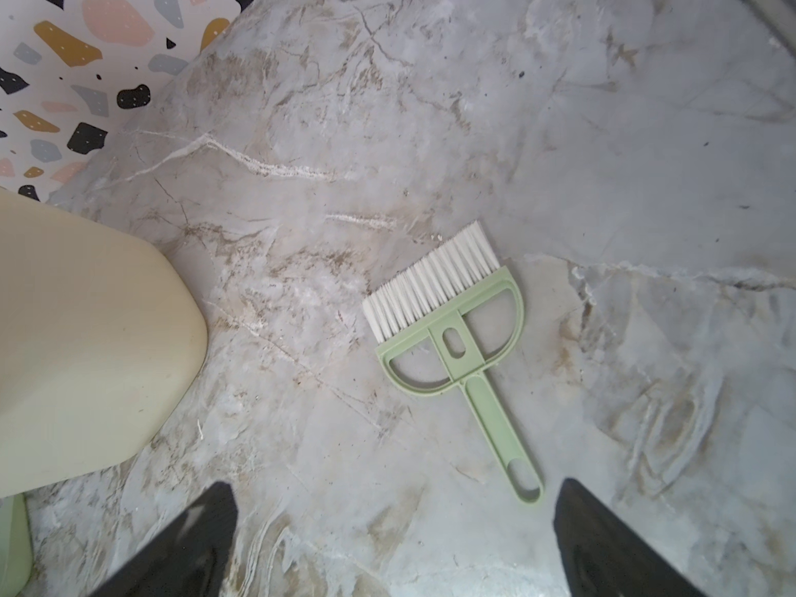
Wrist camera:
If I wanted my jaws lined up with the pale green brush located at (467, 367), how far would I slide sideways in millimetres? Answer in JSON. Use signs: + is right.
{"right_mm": 52}
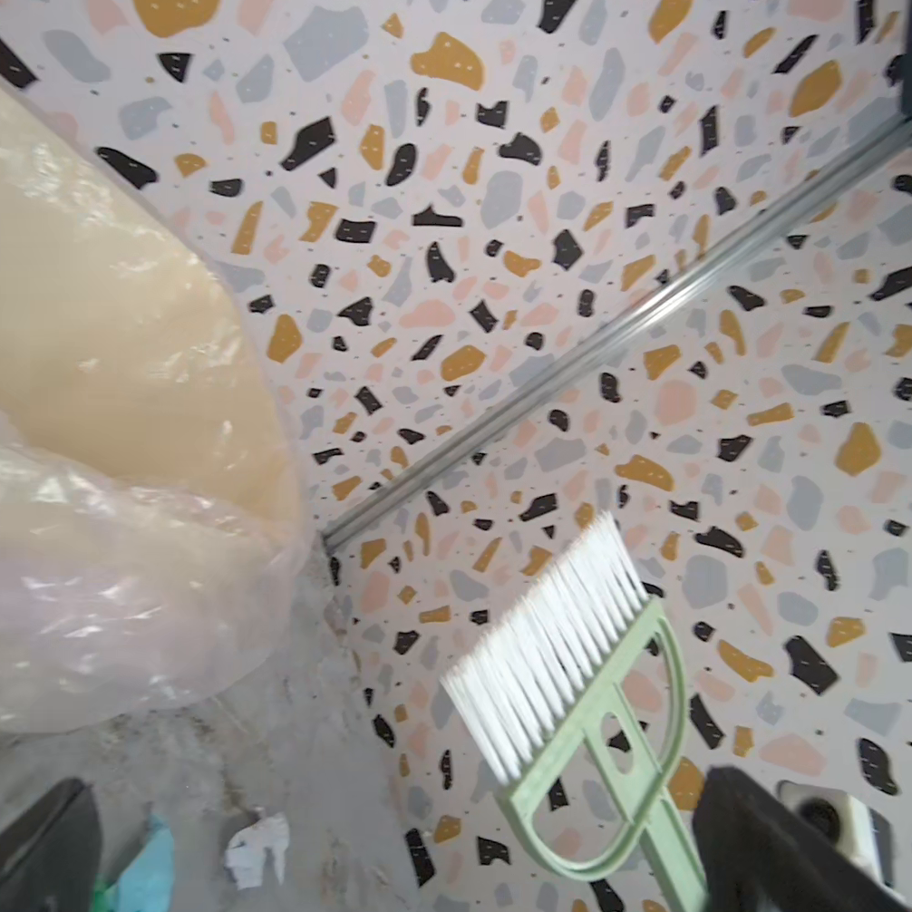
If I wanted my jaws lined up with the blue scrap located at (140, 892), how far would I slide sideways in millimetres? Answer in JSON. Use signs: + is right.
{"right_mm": -161}
